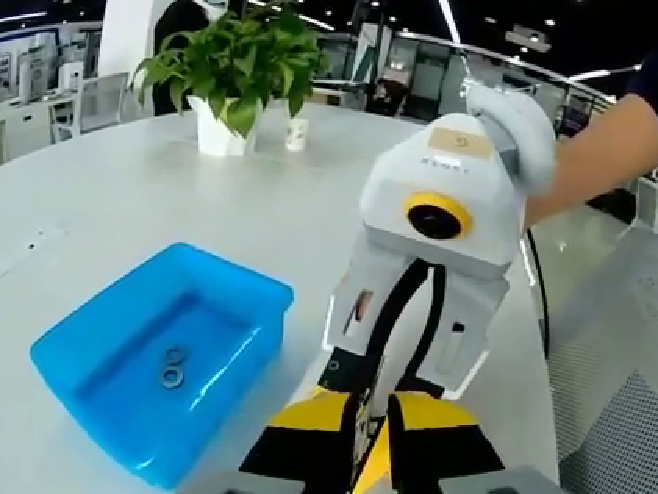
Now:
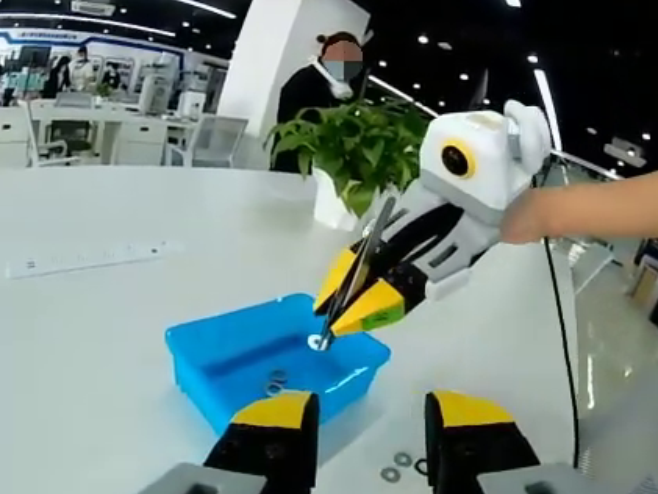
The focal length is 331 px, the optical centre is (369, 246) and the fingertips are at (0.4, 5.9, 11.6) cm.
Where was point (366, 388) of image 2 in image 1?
[279, 341]
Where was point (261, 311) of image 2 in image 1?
[137, 280]
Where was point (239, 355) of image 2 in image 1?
[124, 345]
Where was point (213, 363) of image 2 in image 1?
[92, 370]
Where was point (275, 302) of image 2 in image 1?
[147, 264]
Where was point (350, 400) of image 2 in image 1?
[267, 360]
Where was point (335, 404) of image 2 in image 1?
[249, 369]
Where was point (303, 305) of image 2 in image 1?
[185, 256]
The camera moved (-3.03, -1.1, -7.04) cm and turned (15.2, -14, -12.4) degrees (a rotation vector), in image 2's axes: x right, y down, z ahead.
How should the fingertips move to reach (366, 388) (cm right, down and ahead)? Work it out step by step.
Match in image 1: (279, 341)
Lens distortion: too large to triangulate
Depth ≈ 29.3 cm
Right of the camera ≈ -0.3 cm
Down from the camera ≈ 13.4 cm
Offset = (right, down, depth) − fingertips = (-0.3, 13.4, 29.3) − (0.4, 5.9, 11.6) = (-0.7, 7.5, 17.7) cm
Between the fingers? no
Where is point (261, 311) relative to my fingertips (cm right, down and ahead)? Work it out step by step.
Match in image 1: (137, 280)
Lens distortion: too large to triangulate
Depth ≈ 30.3 cm
Right of the camera ≈ -10.3 cm
Down from the camera ≈ 6.3 cm
Offset = (right, down, depth) − fingertips = (-10.3, 6.3, 30.3) − (0.4, 5.9, 11.6) = (-10.7, 0.4, 18.7) cm
Between the fingers? no
